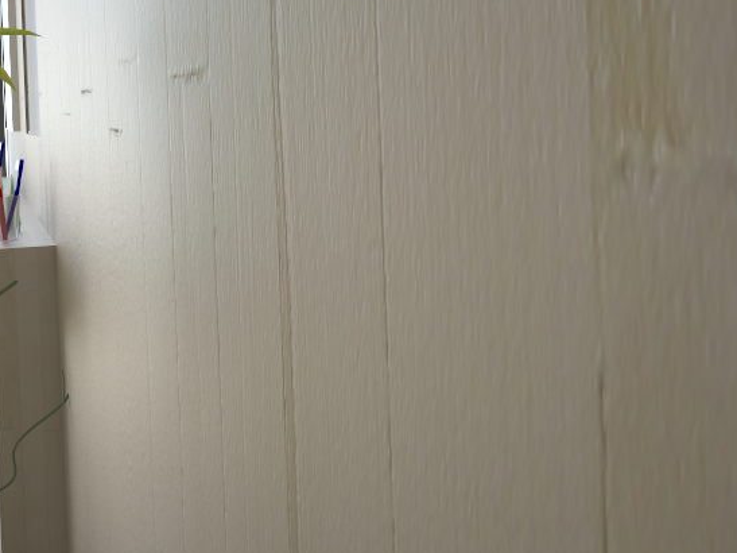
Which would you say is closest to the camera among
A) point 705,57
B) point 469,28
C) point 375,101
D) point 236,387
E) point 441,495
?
point 705,57

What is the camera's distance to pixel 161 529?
123cm

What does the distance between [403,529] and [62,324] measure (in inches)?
76.3

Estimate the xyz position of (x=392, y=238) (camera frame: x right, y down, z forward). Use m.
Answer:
(0.01, -0.02, 0.52)

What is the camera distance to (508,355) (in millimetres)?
417

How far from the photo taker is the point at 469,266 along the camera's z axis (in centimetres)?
44

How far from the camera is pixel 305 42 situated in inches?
24.3

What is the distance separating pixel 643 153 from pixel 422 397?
198mm

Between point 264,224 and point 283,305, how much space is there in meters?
0.06

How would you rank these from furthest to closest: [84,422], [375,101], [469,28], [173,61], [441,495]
[84,422]
[173,61]
[375,101]
[441,495]
[469,28]

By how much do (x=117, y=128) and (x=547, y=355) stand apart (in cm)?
106

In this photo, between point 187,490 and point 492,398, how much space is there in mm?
672

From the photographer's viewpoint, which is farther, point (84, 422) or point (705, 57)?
point (84, 422)

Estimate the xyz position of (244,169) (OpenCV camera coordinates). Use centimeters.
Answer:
(-8, -7, 77)

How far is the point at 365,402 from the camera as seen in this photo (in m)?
0.57

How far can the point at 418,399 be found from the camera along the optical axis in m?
0.50

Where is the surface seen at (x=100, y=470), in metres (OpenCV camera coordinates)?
(-0.40, 0.28, 1.79)

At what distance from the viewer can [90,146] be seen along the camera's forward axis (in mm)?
1673

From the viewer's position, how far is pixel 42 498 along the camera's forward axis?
8.23ft

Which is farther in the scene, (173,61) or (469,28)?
(173,61)

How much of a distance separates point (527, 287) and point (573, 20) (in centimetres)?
9

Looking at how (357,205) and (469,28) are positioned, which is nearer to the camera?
(469,28)

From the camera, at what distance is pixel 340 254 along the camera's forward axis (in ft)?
1.93
